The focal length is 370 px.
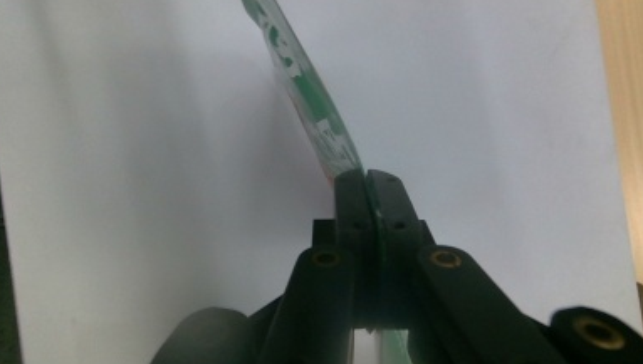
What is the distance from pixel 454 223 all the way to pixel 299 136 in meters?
0.143

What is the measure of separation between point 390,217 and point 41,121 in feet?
0.966

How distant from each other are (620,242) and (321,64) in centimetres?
29.7

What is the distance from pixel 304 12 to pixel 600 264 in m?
0.325

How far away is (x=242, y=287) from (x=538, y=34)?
32.2 cm

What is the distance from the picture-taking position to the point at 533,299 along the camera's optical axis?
0.298 m

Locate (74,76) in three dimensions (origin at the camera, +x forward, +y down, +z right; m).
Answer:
(0.274, -0.079, -0.184)

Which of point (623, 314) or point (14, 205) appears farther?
point (623, 314)

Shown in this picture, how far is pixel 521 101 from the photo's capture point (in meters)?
0.300

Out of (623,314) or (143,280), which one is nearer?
(143,280)

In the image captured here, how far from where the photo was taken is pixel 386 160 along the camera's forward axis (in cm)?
29.0

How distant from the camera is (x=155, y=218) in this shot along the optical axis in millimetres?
277

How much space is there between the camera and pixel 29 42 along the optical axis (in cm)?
27.3

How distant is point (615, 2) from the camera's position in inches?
12.94

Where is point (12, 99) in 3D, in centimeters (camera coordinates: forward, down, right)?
(27.1, -6.0, -22.6)

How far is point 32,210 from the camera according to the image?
27.1cm

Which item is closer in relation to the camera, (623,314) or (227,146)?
(227,146)

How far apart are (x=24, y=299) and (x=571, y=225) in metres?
0.431

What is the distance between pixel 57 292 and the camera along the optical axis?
271 millimetres

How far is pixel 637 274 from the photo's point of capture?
0.327m

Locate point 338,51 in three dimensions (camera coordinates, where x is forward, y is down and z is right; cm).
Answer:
(28.8, -10.4, 1.4)
